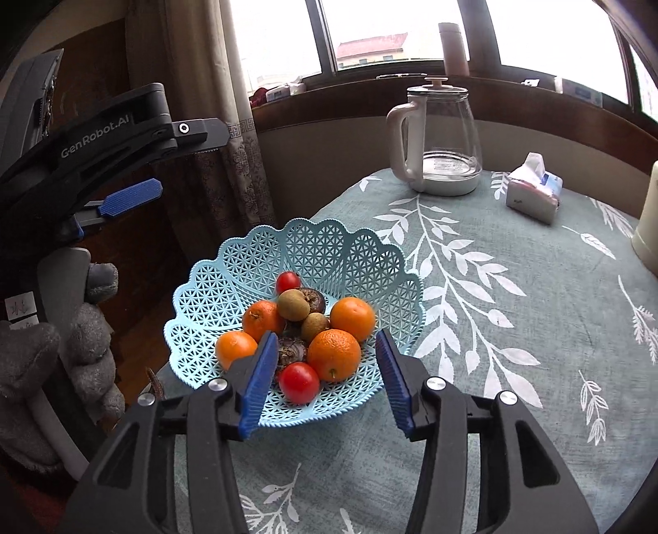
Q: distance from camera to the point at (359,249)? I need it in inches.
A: Approx. 10.2 in.
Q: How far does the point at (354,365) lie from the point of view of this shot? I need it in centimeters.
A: Approx. 17.0 cm.
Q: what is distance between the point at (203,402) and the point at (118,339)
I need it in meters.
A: Approx. 1.893 m.
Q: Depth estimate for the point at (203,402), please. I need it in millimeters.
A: Approx. 65 mm.
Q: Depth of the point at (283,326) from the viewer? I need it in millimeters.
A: Approx. 211 mm.
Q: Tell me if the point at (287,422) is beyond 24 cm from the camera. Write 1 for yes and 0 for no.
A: 0
